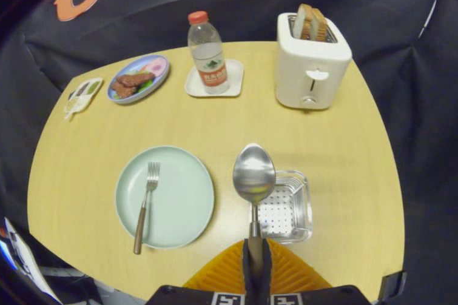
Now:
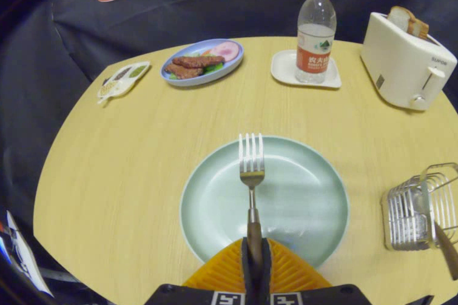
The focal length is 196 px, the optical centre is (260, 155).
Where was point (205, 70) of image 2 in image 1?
[139, 88]
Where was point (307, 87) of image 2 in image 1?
[211, 97]
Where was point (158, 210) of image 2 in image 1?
[108, 199]
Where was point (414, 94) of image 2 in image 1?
[303, 96]
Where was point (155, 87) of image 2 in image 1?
[104, 104]
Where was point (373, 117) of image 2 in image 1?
[262, 121]
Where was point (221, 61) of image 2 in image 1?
[150, 78]
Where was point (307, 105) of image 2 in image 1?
[206, 114]
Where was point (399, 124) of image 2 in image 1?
[289, 124]
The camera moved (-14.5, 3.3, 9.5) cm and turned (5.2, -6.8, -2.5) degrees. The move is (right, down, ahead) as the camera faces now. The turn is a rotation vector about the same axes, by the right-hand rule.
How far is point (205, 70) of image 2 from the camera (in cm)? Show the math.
Match in image 1: (139, 88)
Lens distortion: too large to triangulate
Estimated depth ≈ 38.3 cm
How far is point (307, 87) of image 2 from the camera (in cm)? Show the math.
Match in image 1: (211, 97)
Lens distortion: too large to triangulate
Estimated depth ≈ 34.8 cm
